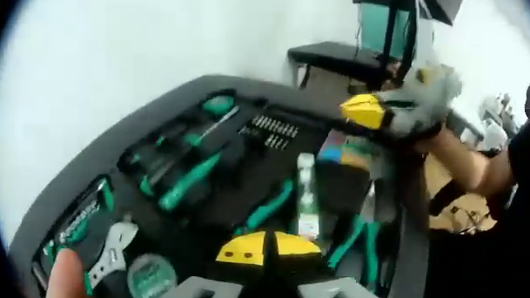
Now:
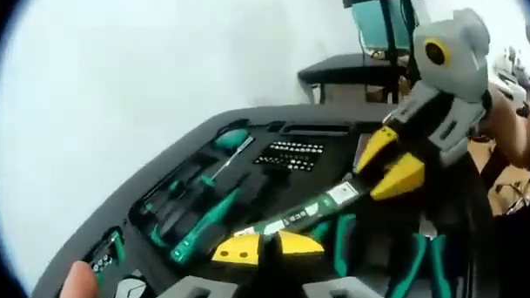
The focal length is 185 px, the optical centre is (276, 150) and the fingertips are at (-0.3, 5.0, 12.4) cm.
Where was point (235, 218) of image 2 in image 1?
[218, 177]
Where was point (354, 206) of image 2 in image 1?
[315, 185]
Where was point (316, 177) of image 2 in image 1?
[287, 156]
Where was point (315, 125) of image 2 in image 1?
[295, 109]
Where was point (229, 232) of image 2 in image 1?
[213, 188]
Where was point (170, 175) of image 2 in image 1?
[156, 130]
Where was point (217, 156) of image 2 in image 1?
[203, 119]
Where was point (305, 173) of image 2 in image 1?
[279, 151]
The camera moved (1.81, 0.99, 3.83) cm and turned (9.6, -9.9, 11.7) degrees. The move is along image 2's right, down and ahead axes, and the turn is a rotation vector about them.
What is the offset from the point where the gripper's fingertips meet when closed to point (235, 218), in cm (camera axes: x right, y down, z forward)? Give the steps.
Match in image 1: (218, 177)
Lens distortion: small
With the camera's turn undone = (218, 177) rotated by (-9.6, 9.9, -11.7) degrees = (260, 216)
Disparity in x = 260 - 235 = 25 px
Pixels from centre = 260 - 276 = -16 px
Depth = (focal length × move right - pixels from centre × move ahead) / disparity = (185 × 1.81 - (-16) × 3.83) / 25 = (334.85 - (-61.28)) / 25 = 396.13 / 25 = 15.8 cm
Right of the camera ≈ -3.7 cm
Down from the camera ≈ 6.1 cm
From the fingertips = (right, down, depth) - fingertips = (-3.7, 6.1, 15.8) - (-0.3, 5.0, 12.4) = (-3.4, 1.1, 3.4) cm
If I closed now, would that point be between the fingertips? no
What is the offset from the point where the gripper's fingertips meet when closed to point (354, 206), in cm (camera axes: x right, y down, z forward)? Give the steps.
Match in image 1: (315, 185)
Lens distortion: small
With the camera's turn undone = (315, 185) rotated by (-9.6, 9.9, -11.7) degrees = (363, 208)
Disparity in x = 363 - 354 = 9 px, too small to triangulate
Depth by eye ≈ 13.9 cm
Right of the camera ≈ 6.5 cm
Down from the camera ≈ 4.6 cm
From the fingertips = (right, down, depth) - fingertips = (6.5, 4.6, 13.9) - (-0.3, 5.0, 12.4) = (6.8, -0.4, 1.5) cm
If I closed now, would that point be between the fingertips? no
